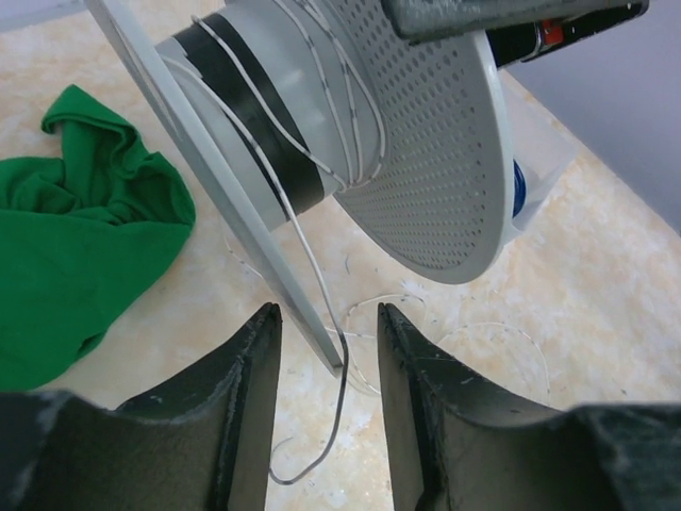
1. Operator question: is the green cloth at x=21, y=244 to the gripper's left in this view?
Yes
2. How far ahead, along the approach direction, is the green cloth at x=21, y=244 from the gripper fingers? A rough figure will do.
About 0.10 m
